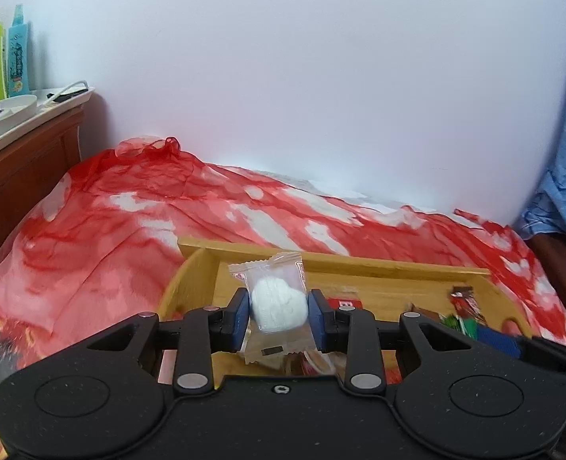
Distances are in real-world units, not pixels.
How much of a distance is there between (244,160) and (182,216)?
0.712 ft

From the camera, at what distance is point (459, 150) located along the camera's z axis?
483mm

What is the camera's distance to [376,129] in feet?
1.568

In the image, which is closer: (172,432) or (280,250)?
(172,432)

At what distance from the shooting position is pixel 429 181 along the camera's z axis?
52.9 centimetres

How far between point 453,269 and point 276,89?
0.378 metres

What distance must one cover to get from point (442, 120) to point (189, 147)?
0.467 metres

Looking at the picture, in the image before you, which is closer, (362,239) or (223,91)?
(362,239)

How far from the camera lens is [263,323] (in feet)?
0.454

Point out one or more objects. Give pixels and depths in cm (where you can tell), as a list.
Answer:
- wooden tray (346,267): 29.6 cm
- wooden side cabinet (13,164)
- clear wrapper (278,306)

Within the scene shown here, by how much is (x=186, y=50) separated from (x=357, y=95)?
0.974 feet

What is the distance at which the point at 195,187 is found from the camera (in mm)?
412

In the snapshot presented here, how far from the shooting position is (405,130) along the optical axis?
474 millimetres

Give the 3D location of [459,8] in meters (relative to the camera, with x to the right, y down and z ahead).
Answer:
(0.299, -0.369, 0.325)

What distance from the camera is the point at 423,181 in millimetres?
530

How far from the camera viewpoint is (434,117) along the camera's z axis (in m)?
0.453

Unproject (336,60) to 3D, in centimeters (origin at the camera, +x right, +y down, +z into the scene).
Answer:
(8.7, -26.9, 41.3)

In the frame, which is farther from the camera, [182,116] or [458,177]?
[458,177]
